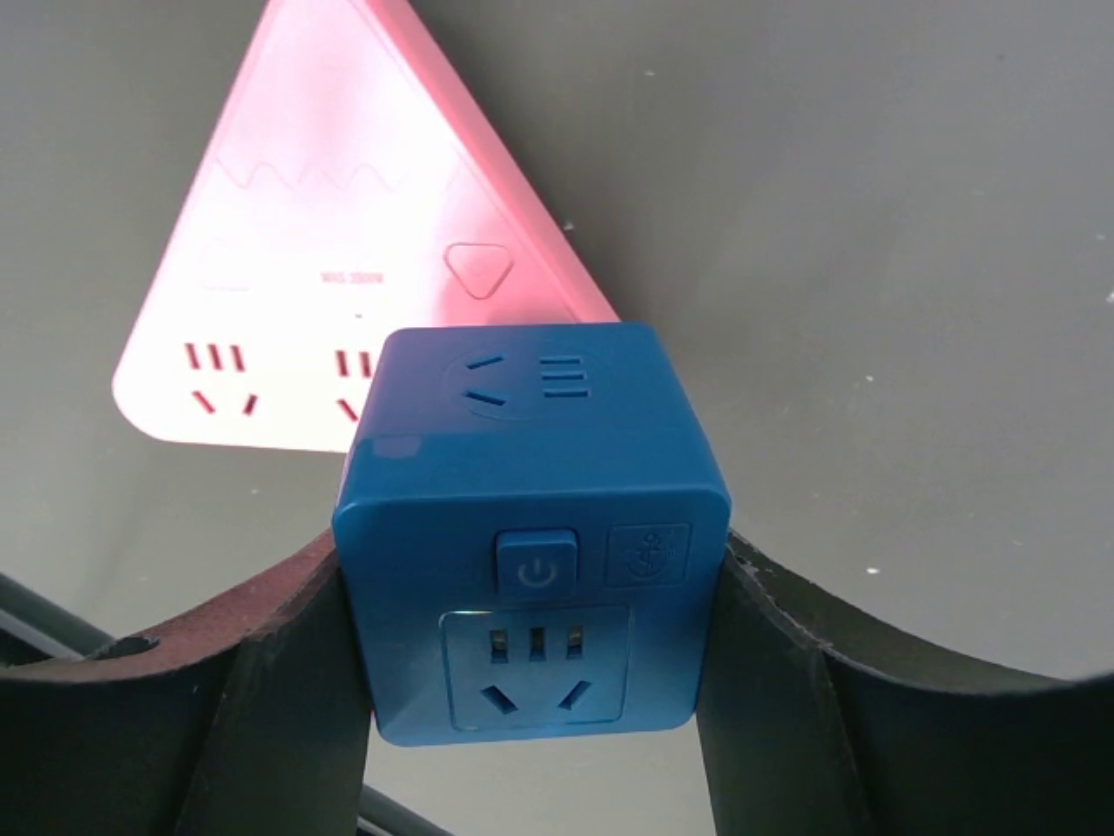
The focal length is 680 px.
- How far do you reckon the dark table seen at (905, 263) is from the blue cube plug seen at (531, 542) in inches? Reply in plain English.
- Straight-line distance, the dark table to the blue cube plug: 6.0 inches.
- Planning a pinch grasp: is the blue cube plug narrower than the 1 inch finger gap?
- Nope
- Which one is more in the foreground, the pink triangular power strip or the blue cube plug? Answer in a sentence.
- Between the pink triangular power strip and the blue cube plug, the lens is nearest to the blue cube plug.
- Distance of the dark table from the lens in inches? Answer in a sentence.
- Along the camera's viewing axis, the dark table is 7.5 inches out.
